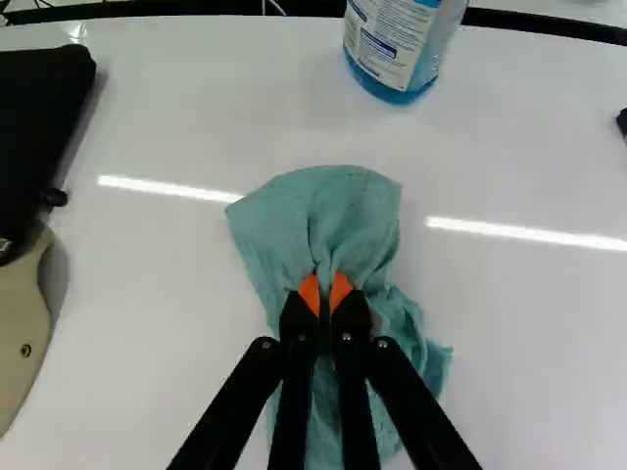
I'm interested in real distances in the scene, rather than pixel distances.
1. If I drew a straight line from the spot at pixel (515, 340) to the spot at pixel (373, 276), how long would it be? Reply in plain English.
Just about 14.1 centimetres.
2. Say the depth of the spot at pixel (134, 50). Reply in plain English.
Around 29.2 centimetres.
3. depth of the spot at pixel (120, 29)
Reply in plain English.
30.2 centimetres.
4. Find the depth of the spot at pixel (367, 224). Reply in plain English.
Estimated at 17.7 centimetres.
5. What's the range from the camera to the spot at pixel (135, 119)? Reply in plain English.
The camera is 26.6 centimetres from the spot at pixel (135, 119).
